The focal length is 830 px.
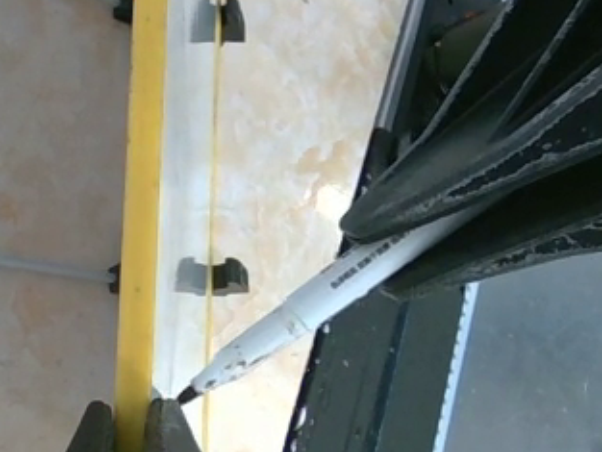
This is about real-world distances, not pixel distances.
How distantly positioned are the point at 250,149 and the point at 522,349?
11.26 inches

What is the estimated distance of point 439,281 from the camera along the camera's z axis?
187mm

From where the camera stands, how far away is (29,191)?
0.386m

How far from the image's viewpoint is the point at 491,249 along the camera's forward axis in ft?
0.588

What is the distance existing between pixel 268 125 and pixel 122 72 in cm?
10.6

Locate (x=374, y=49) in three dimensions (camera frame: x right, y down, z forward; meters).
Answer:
(0.046, -0.119, 0.602)

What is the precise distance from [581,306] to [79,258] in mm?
472

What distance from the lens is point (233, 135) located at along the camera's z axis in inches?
19.36

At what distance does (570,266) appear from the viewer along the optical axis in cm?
72.8

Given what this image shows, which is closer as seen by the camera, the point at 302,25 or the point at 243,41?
the point at 243,41

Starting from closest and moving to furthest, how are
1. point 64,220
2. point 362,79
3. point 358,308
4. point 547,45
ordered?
1. point 547,45
2. point 64,220
3. point 358,308
4. point 362,79

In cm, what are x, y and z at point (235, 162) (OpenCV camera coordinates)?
(-3.9, -3.6, 48.8)

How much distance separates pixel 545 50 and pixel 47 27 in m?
0.284

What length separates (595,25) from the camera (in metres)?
0.181

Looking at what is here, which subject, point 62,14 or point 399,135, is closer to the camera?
point 62,14

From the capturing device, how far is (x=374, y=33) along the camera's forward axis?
0.605 meters

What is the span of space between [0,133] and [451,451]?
0.367 m

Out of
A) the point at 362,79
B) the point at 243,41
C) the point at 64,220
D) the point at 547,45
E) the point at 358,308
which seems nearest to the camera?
the point at 547,45

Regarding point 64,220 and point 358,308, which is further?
point 358,308

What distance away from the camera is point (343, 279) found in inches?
7.38

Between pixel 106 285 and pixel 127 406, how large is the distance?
277 millimetres

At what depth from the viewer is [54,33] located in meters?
0.414

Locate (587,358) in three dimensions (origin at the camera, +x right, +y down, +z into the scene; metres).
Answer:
(0.227, 0.110, 0.722)
